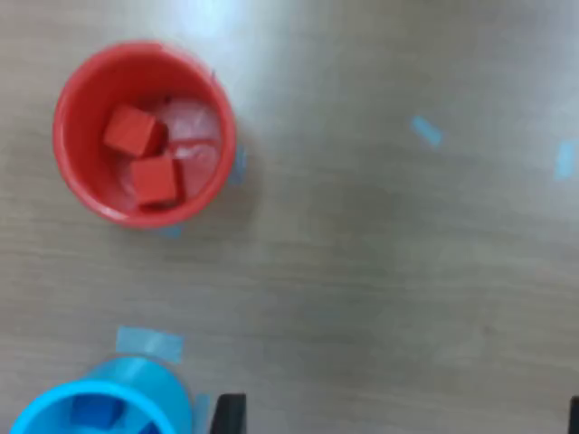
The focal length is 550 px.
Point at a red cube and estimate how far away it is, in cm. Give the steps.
Position in the image: (133, 133)
Endpoints: (109, 122), (161, 143)
Size in pixels = sqrt((161 - 109)**2 + (143 - 122)**2) = 56 px
Real size ~ 3.3 cm
Distance = focal length * real size / size in pixels = 550 * 3.3 / 56 = 32.4 cm
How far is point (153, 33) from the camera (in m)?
0.36
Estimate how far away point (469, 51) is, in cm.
36.2
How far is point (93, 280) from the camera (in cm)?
37.1
